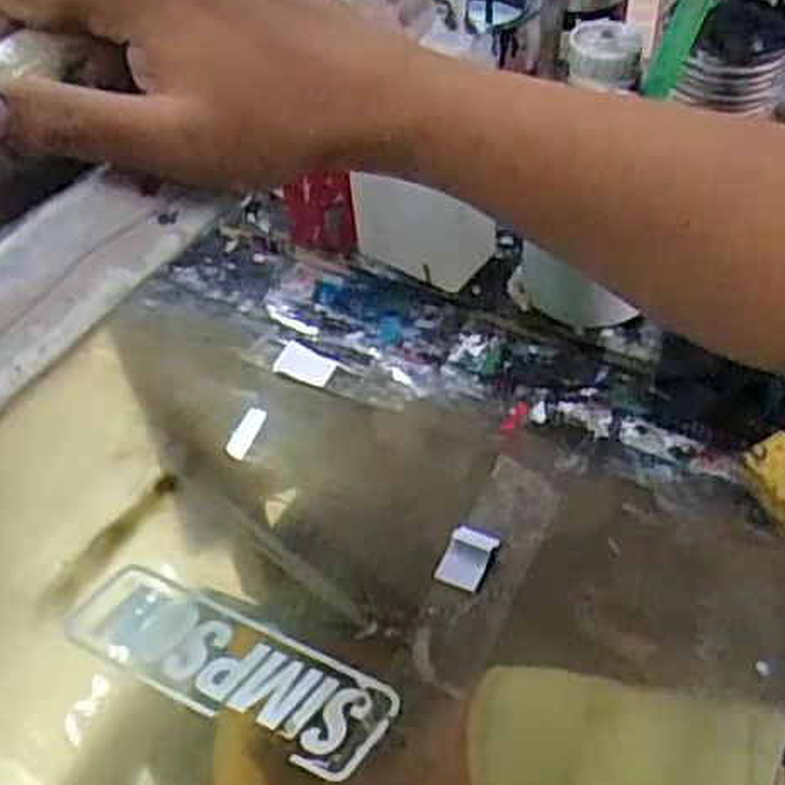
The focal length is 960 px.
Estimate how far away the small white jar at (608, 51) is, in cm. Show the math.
Opposite edges: (565, 55), (641, 55)
True size ≈ 6.4 cm
Apparent size = 641 − 565 = 76 px
Depth = focal length × true size / apparent size = 960 × 6.4 / 76 = 80.8 cm
